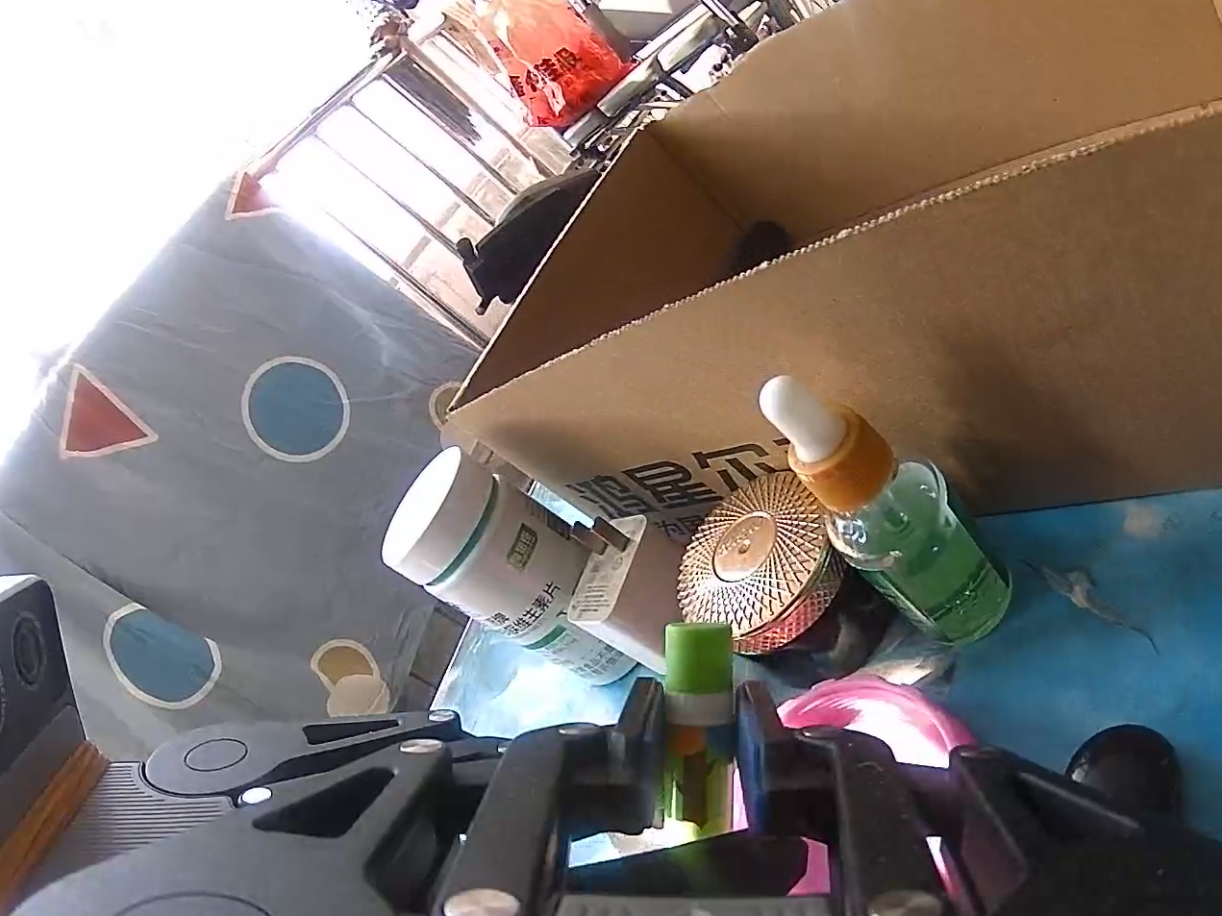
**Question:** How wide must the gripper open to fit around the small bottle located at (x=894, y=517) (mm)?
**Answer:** 31

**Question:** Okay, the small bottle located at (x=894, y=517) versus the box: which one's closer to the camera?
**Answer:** box

